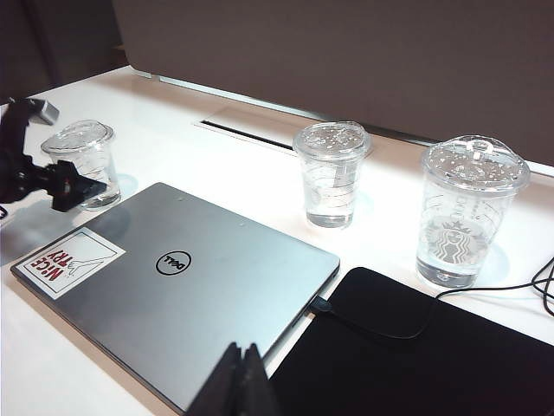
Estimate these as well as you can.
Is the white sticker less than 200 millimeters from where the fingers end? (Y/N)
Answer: N
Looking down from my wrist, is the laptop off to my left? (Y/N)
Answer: Y
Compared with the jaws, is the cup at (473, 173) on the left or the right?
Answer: right
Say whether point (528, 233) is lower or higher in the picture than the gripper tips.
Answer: higher
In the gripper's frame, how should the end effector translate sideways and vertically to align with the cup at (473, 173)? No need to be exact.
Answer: 181 millimeters right, 83 millimeters down
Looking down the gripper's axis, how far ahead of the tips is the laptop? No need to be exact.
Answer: 272 millimeters
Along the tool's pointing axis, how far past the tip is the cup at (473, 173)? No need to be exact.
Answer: 269 millimeters
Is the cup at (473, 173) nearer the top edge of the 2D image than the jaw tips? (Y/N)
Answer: Y
